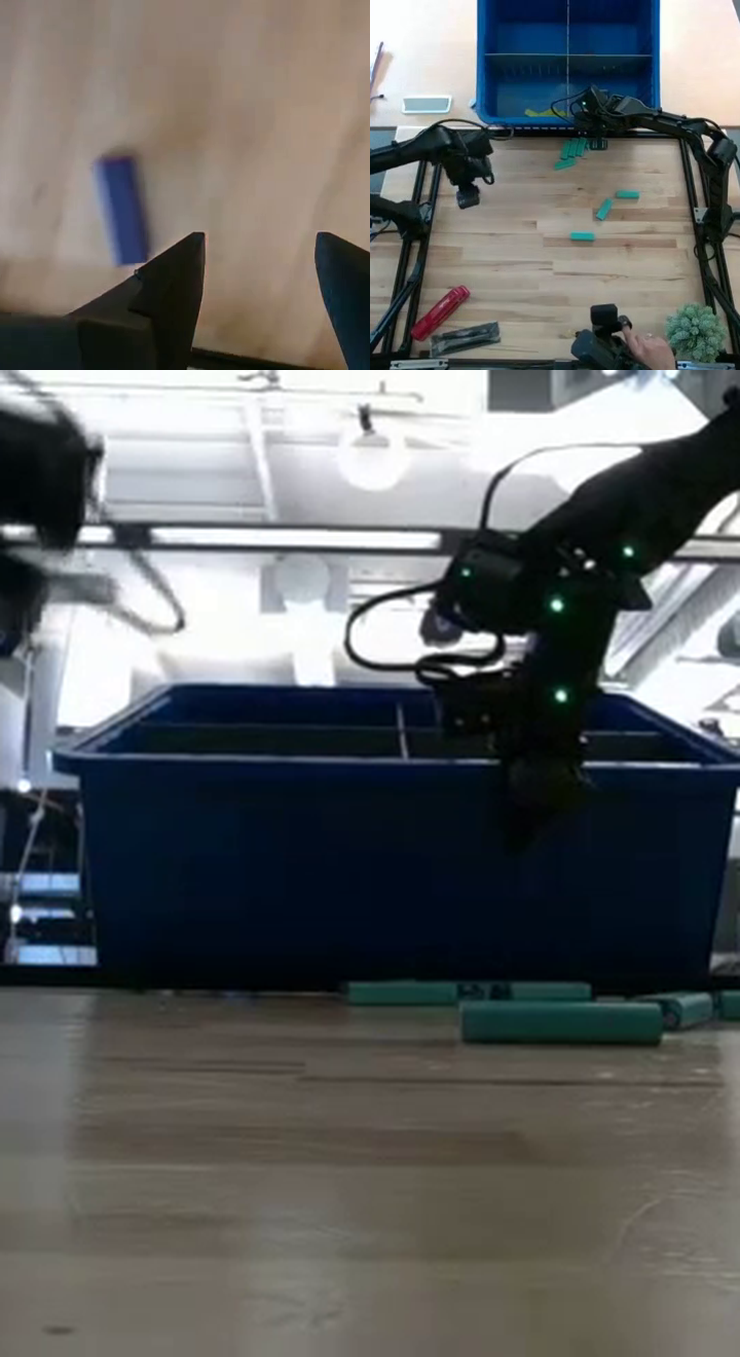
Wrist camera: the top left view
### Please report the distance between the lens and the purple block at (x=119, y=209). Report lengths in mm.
213 mm

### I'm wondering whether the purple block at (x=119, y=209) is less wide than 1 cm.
Nope

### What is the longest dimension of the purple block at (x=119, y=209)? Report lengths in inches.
2.8 in

